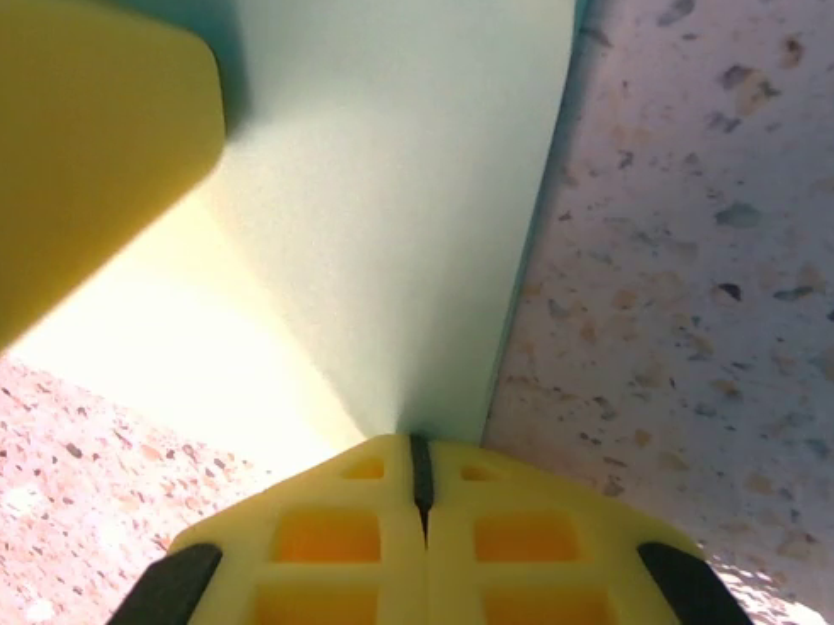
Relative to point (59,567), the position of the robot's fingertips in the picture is higher.
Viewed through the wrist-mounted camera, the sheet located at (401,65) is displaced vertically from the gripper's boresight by 2.2 inches up.
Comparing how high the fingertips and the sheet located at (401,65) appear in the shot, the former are lower.
